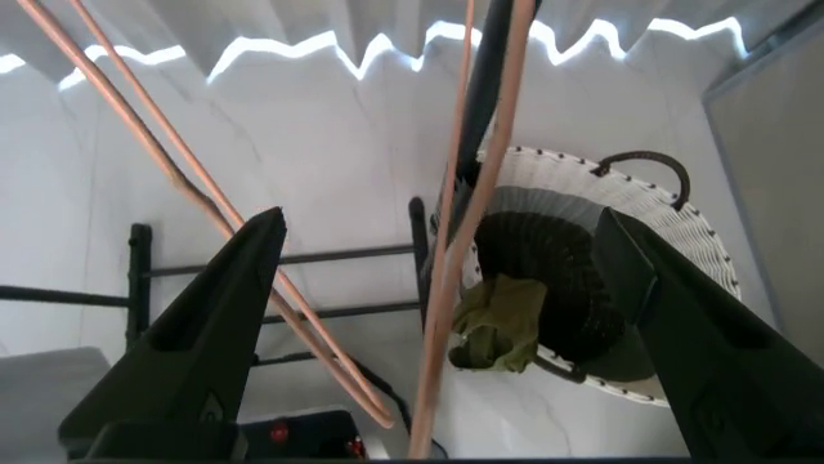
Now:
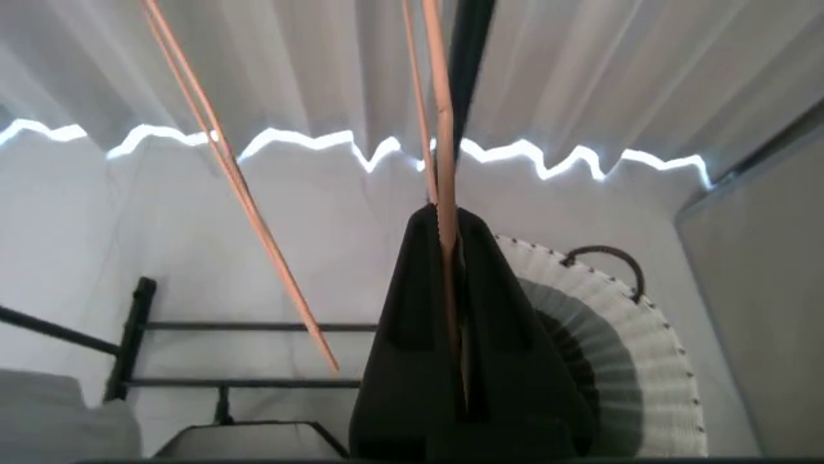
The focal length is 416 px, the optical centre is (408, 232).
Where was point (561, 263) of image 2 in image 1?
[593, 172]
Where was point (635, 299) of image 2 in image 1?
[676, 206]
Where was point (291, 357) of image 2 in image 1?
[305, 288]
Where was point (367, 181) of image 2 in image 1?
[359, 89]
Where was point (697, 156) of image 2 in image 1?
[732, 19]
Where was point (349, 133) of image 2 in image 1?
[331, 34]
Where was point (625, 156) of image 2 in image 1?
[651, 27]
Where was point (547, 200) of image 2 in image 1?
[562, 91]
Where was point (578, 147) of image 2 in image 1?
[596, 21]
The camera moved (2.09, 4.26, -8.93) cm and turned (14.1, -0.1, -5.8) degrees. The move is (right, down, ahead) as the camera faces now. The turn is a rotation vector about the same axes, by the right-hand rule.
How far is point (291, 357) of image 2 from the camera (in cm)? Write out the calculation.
Match in image 1: (305, 288)
Lens distortion: small
Without the rotation = (305, 288) rotated by (-14.1, 0.1, 5.8) degrees = (288, 386)
Parallax in y = 386 - 357 = 29 px
Pixels from centre = 386 - 232 = 154 px
Depth = (focal length * move down - pixels from centre * move ahead) / parallax = (416 * 4.26 - 154 * (-8.93)) / 29 = (1772.16 - (-1375.22)) / 29 = 3147.38 / 29 = 108.5 cm
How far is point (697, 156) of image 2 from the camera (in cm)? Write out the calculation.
Match in image 1: (732, 19)
Lens distortion: too large to triangulate
Depth ~ 137.2 cm
